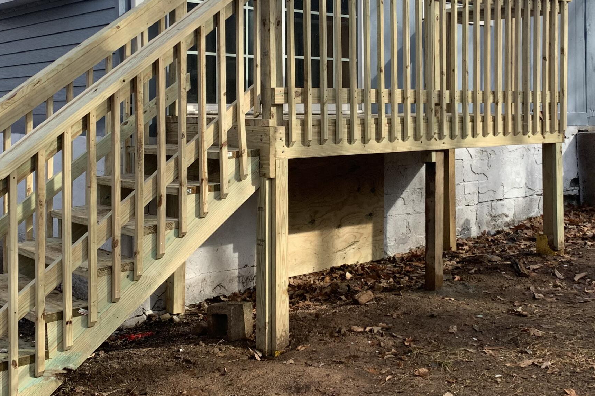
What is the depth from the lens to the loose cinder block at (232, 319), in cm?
462.1
